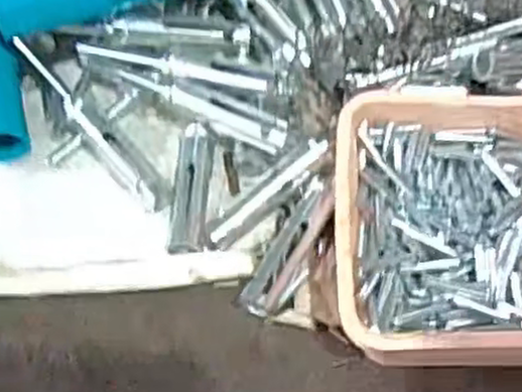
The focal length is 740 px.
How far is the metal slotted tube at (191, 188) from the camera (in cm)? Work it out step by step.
Edges: (198, 123), (184, 253)
True span ~ 6.8 cm
Apparent span = sqrt((198 - 184)**2 + (253 - 123)**2) = 131 px
Distance from the camera = focal length * true span / apparent span = 740 * 6.8 / 131 = 38.4 cm
